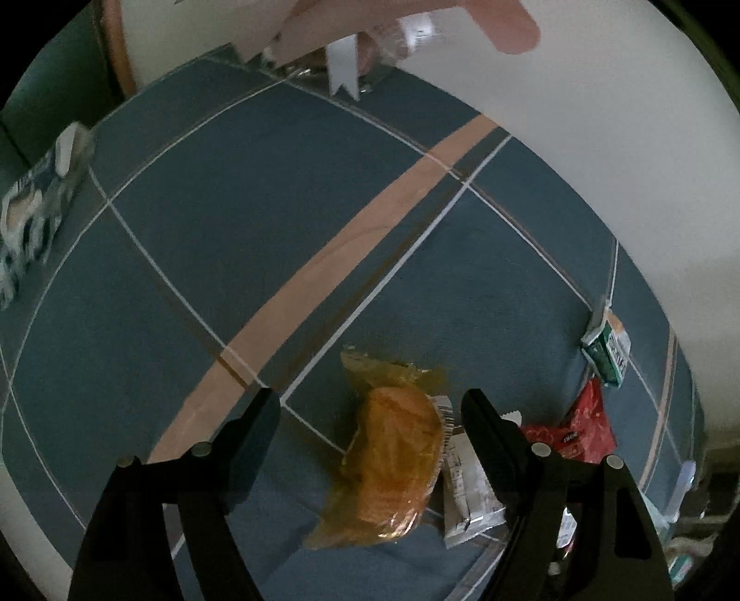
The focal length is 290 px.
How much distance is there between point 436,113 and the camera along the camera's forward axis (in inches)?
9.38

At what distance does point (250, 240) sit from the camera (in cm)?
16.5

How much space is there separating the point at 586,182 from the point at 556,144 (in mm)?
60

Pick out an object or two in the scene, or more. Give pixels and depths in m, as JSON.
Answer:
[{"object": "blue checked cloth", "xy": [231, 208], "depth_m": 0.168}, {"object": "orange pack", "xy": [393, 462], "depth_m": 0.106}]

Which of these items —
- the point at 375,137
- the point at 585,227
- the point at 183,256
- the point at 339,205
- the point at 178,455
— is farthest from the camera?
the point at 585,227

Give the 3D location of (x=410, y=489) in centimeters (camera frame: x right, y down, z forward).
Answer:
(1.8, 7.2, 10.3)

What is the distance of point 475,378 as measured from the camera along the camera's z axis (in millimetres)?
169

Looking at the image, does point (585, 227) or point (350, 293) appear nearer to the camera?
point (350, 293)

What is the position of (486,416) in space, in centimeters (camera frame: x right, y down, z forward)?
(4.0, 3.4, 8.8)

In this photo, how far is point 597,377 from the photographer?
0.19 meters

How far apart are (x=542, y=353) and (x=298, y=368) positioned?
0.17 m

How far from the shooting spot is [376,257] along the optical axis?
6.97 inches

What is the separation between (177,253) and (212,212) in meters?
0.04

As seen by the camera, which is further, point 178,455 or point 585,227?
point 585,227

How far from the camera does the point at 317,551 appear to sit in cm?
12.2

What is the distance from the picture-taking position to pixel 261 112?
0.20m

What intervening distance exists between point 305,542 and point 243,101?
1.186 ft

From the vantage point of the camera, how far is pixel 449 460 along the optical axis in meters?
0.14
